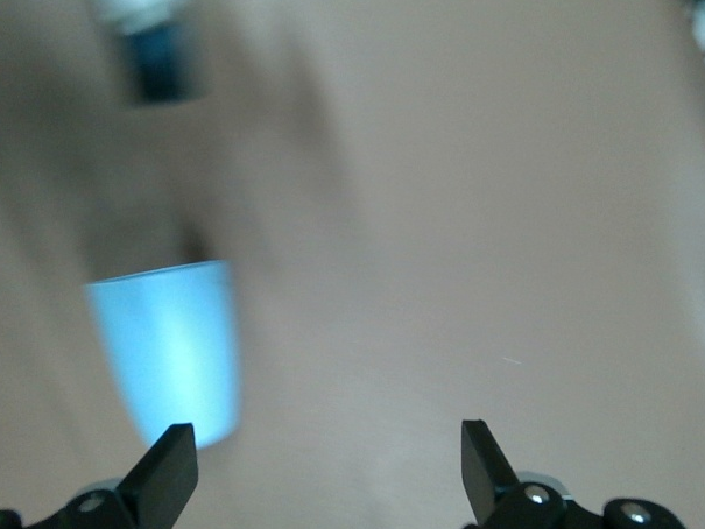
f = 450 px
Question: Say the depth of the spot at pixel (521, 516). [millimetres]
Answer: 96

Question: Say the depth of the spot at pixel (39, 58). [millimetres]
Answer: 301

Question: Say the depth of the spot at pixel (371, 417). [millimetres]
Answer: 338

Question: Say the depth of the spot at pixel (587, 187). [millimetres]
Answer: 383

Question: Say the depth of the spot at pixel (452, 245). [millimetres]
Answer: 356

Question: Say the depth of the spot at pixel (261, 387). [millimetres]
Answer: 322

